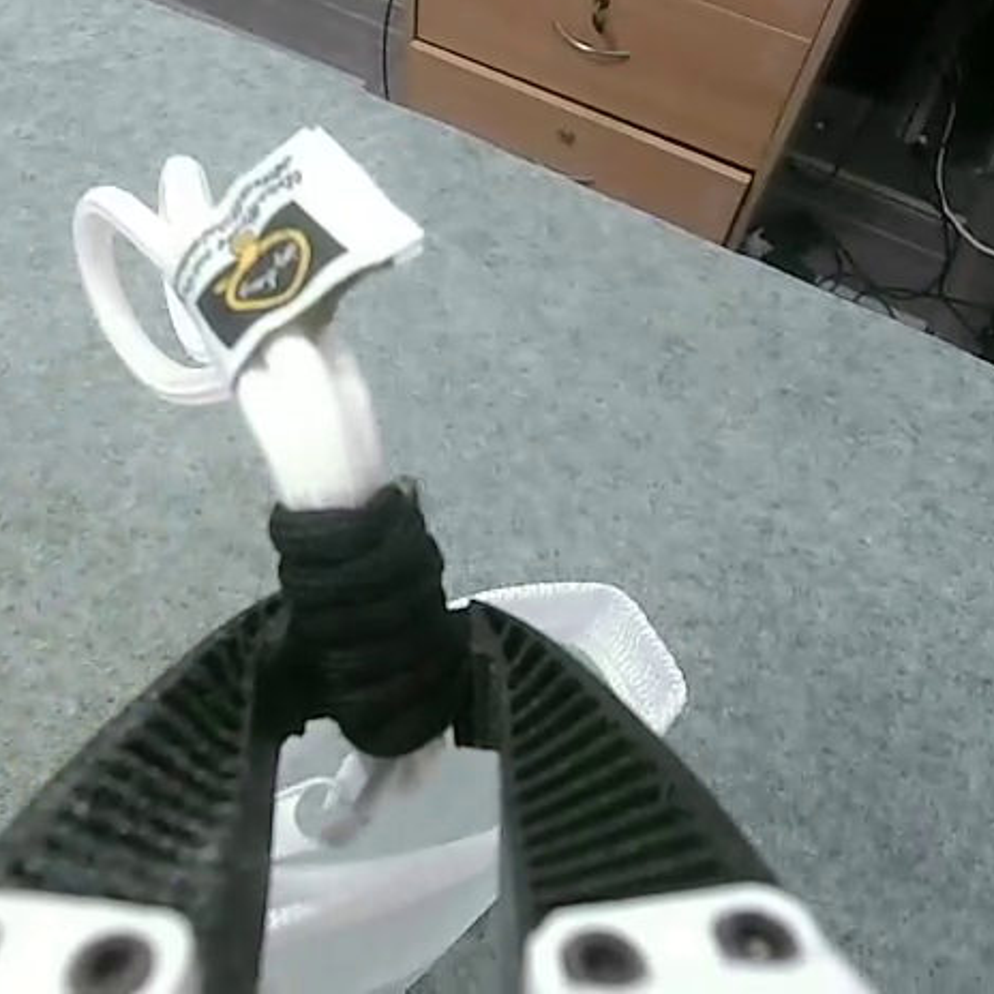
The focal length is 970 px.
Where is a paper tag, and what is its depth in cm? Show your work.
Pixel: (303, 223)
Edge pixels: (191, 307), (371, 182)
Apparent size = sqrt((371 - 191)^2 + (307 - 182)^2) = 219 px
Real size ≈ 2.7 cm
Distance = focal length * real size / apparent size = 970 * 2.7 / 219 = 12.0 cm
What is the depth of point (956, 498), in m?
0.417
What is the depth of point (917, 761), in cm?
36.7
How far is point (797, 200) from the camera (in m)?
1.345
